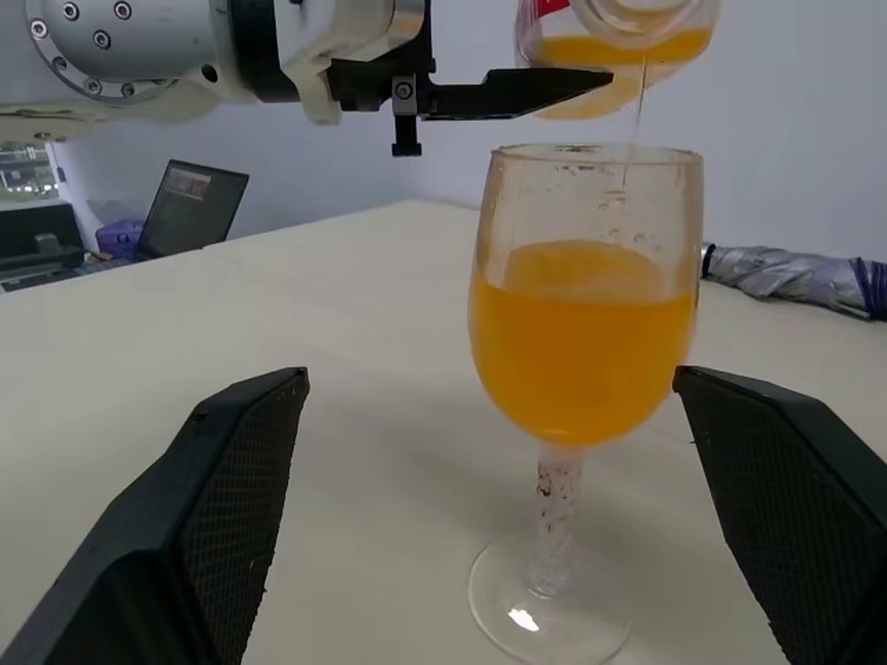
For my lab report, what is the width of the drink @ (580, 340)? Give it in cm.

Approximately 7 centimetres

Guess how far the bottle @ (624, 38) is from the lens. Give it in cm.

Approximately 17 centimetres

Please determine how far apart the drink @ (580, 340) and the bottle @ (624, 38) are. Give it in cm.

Approximately 10 centimetres

how far away is the drink @ (580, 340) from the camera in this shot
Give it in cm.

Approximately 15 centimetres

